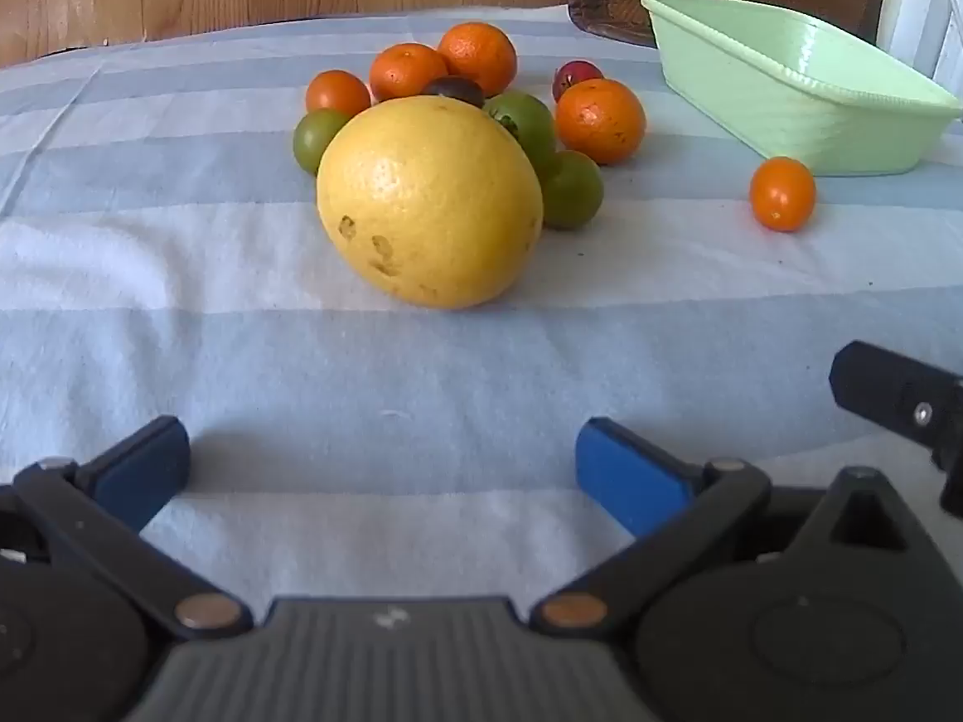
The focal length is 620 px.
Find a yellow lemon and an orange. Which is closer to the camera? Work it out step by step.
Yellow lemon: at (428, 196), depth ≈ 15.2 cm
Orange: at (598, 114), depth ≈ 24.1 cm
Depths: 15.2 < 24.1
Closer to the camera: yellow lemon
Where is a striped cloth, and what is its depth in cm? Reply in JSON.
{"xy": [18, 264], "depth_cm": 20.9}
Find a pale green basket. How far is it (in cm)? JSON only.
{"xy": [791, 84], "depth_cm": 22.2}
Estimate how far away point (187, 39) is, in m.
0.445
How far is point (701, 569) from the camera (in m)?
0.068
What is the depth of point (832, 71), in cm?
33.8
